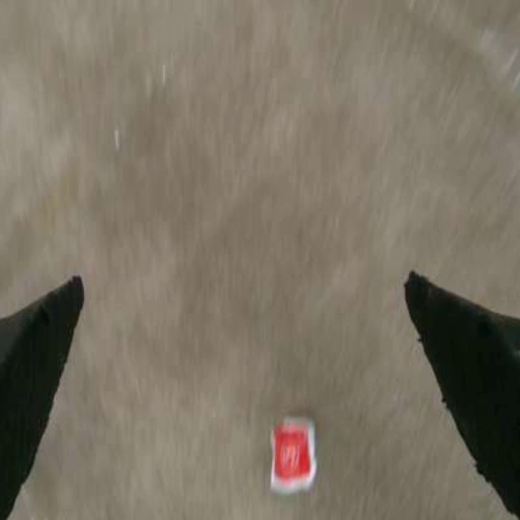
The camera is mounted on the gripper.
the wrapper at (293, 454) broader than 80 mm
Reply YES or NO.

NO

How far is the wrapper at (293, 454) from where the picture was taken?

37.3 cm.

